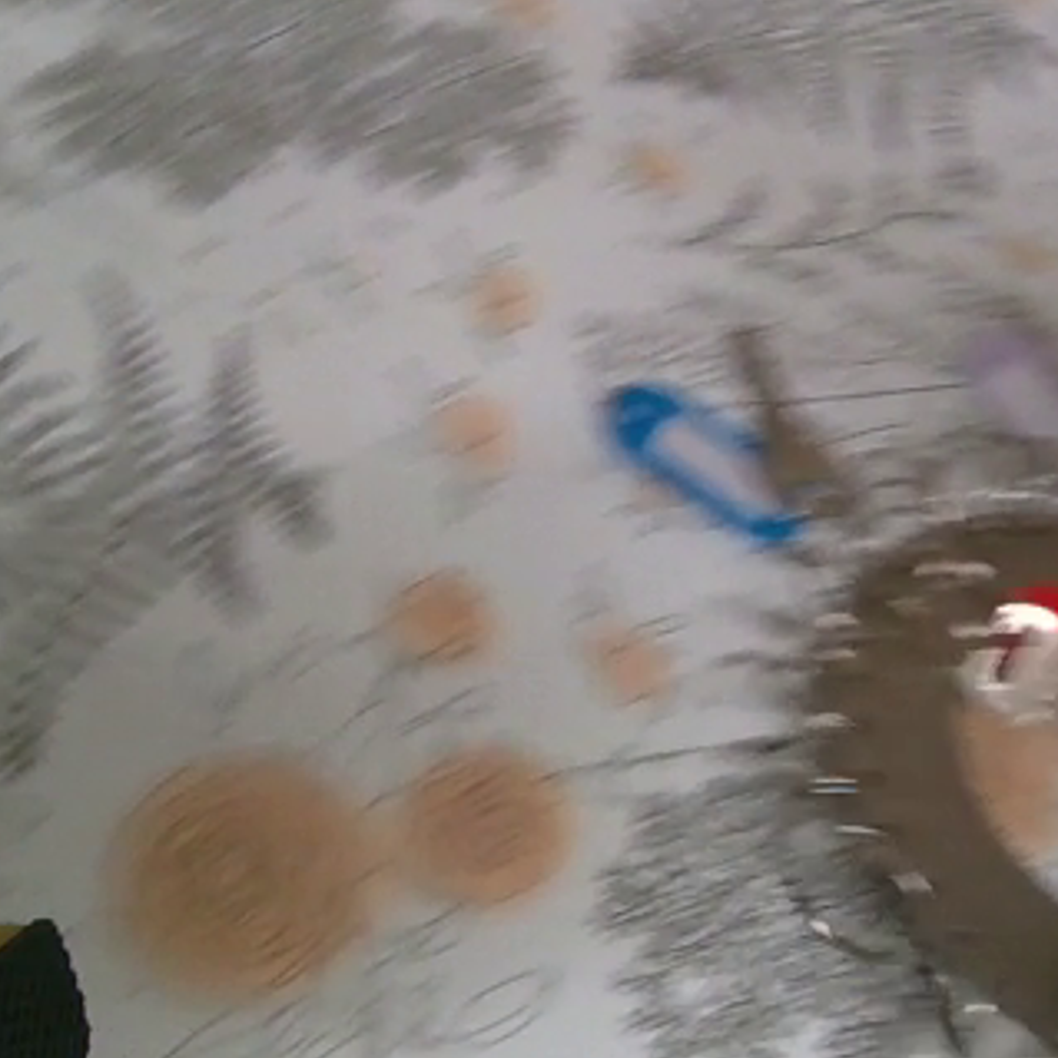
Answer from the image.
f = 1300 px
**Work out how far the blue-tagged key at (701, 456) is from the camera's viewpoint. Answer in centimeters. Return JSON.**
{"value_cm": 28.4}

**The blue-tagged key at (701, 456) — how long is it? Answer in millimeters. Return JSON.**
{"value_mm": 51}

